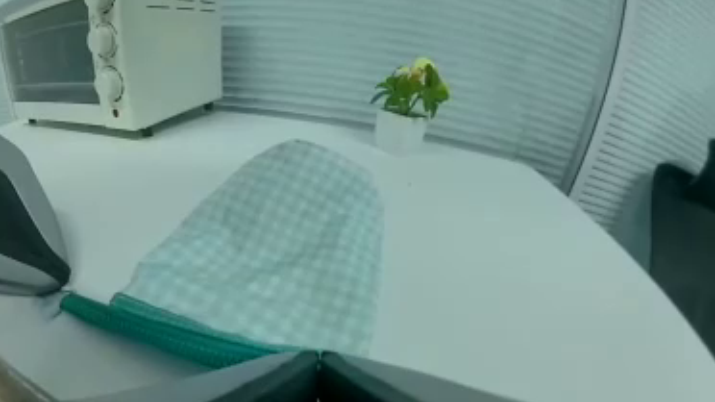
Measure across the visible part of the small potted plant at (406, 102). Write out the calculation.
True span ≈ 15.2 cm
Edge pixels: (379, 145), (432, 62)
Span in the image = √((432 - 379)² + (145 - 62)²) = 98 px
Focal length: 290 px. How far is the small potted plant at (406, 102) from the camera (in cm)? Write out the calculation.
Distance from the camera = focal length × true span / span in the image = 290 × 15.2 / 98 = 45.0 cm
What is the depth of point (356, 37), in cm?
50.5
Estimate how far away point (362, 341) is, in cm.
15.1
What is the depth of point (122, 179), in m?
0.29
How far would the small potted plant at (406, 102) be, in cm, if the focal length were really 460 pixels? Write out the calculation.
Distance from the camera = focal length × true span / span in the image = 460 × 15.2 / 98 = 71.3 cm
